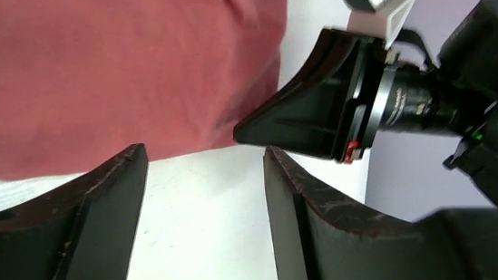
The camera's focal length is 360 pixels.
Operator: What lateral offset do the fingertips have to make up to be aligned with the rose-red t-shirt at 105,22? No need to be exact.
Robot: 7 centimeters to the left
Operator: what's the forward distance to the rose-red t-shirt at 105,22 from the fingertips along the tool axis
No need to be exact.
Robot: roughly 11 centimeters
